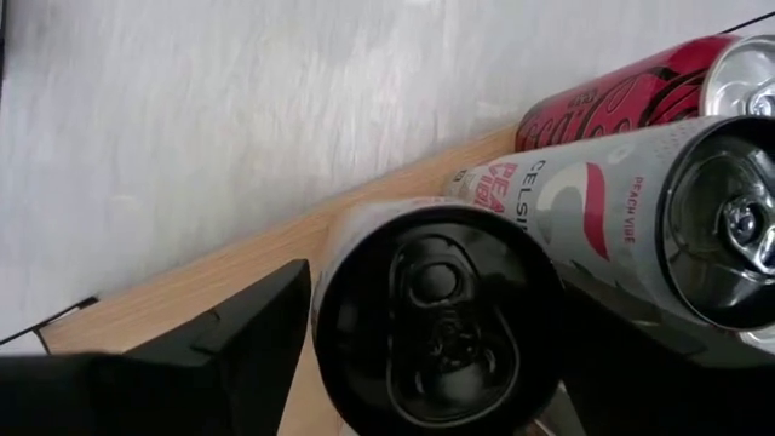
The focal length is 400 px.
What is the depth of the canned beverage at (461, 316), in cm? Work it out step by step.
True size ≈ 5.8 cm
Opposite edges: (313, 316), (561, 316)
Size in pixels = 561 - 313 = 248 px
Depth = focal length × true size / size in pixels = 400 × 5.8 / 248 = 9.4 cm
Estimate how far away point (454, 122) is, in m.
0.29
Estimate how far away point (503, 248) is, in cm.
9.3
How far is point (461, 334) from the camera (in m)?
0.09
